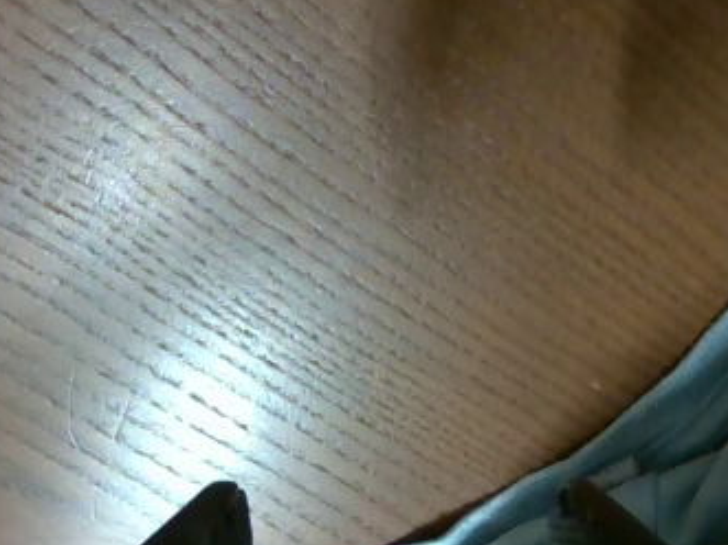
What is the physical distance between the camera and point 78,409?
0.165 meters

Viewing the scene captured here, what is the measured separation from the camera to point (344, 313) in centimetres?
15.3

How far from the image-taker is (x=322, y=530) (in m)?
0.180

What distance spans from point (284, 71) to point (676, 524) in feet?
0.420

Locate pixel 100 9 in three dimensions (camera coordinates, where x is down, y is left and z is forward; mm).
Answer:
(-46, 46, 128)

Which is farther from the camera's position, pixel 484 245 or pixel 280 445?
pixel 280 445

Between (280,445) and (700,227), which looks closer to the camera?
(700,227)

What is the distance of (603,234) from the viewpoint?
0.143m

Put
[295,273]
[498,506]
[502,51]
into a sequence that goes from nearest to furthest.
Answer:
[502,51]
[295,273]
[498,506]

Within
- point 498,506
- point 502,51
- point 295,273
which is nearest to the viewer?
point 502,51

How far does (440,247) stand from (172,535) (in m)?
0.084

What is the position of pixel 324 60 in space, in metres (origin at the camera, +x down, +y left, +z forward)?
(-0.039, 0.007, 0.130)

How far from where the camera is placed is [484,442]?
167 millimetres

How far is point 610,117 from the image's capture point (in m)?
0.133

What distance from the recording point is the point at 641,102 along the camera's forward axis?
0.131 m

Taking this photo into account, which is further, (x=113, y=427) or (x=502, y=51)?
(x=113, y=427)

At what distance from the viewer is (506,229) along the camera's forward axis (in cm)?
14.3

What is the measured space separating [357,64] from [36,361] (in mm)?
96

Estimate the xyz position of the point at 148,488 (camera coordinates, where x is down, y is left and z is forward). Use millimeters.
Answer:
(52, 52, 175)

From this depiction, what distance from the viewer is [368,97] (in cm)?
13.3

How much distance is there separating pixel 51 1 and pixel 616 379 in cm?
13.6

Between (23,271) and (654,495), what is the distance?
0.146 meters

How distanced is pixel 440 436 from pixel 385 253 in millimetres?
48
